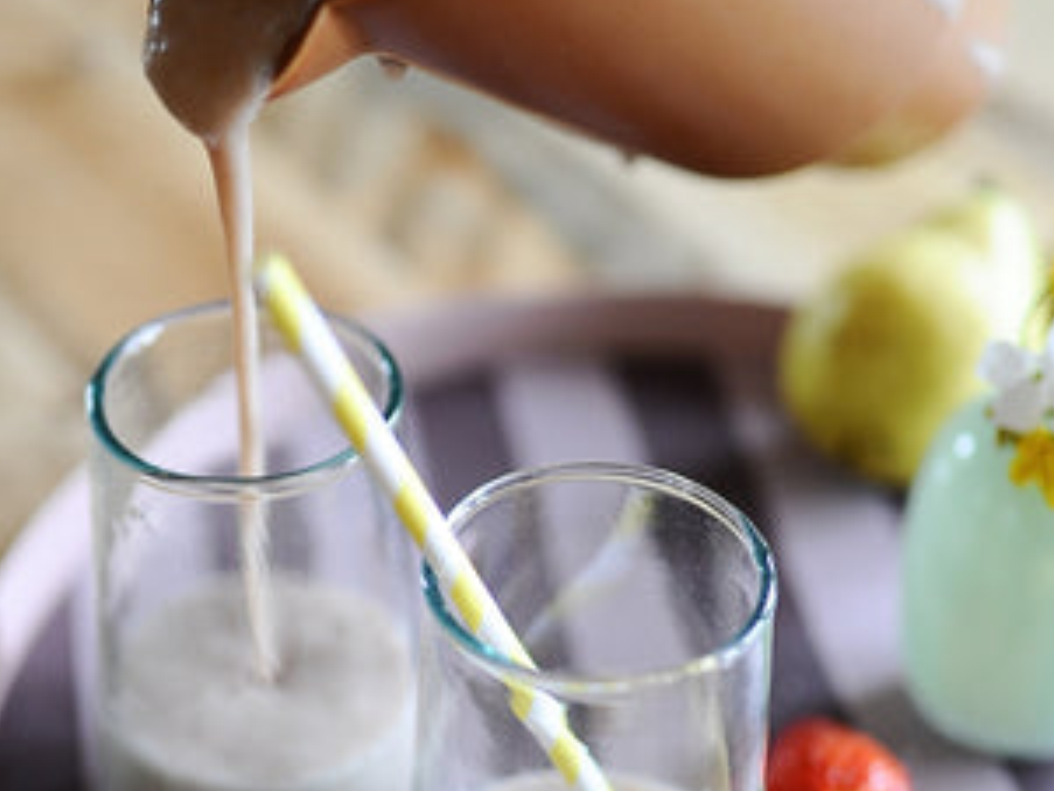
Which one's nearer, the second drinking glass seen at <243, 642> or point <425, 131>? second drinking glass seen at <243, 642>
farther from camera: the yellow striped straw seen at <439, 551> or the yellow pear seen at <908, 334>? yellow pear
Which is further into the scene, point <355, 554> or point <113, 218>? point <113, 218>
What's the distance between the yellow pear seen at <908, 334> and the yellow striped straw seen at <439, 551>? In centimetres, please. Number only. 23.2
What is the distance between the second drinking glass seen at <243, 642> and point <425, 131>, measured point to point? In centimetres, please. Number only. 33.2
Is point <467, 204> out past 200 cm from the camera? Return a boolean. false
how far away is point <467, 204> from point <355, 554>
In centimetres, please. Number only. 27.6
